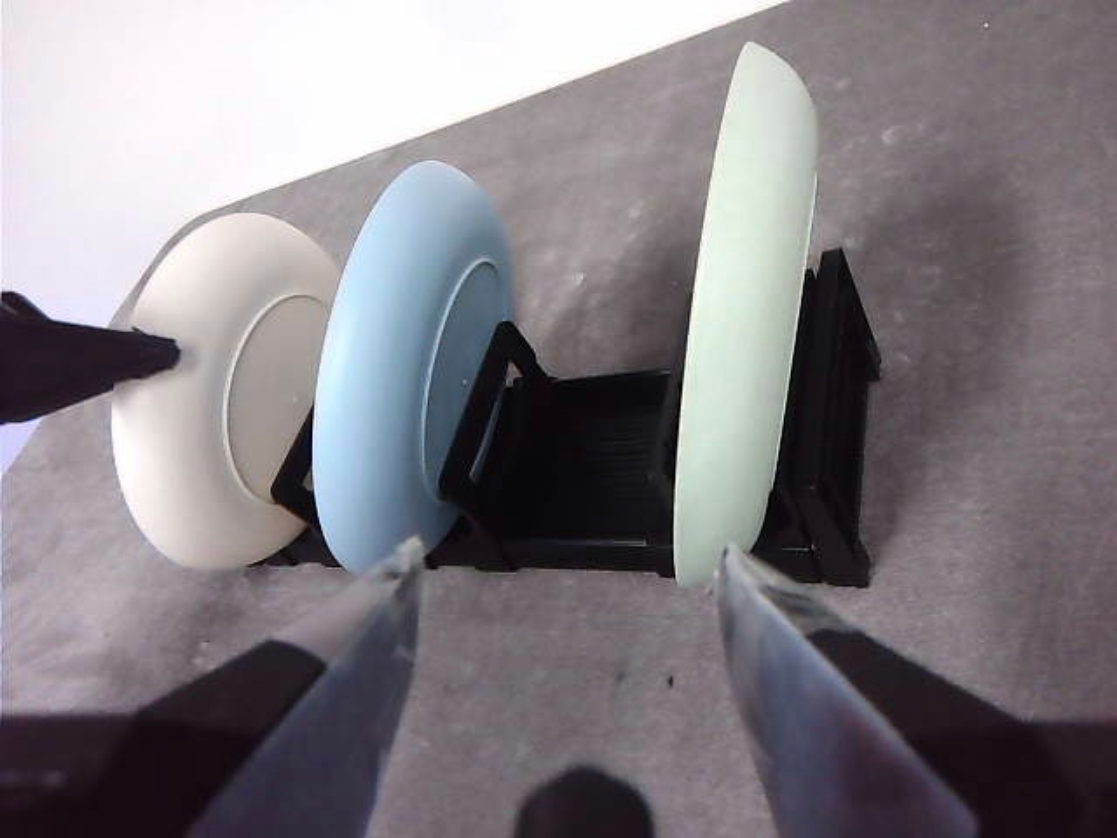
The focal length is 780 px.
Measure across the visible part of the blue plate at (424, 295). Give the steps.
Physical size ≈ 18.1 cm
Opposite edges: (351, 570), (460, 171)
Apparent size = sqrt((460 - 351)^2 + (570 - 171)^2) = 414 px
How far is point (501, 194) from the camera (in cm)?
64.4
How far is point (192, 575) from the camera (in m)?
0.548
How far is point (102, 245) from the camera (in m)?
1.056
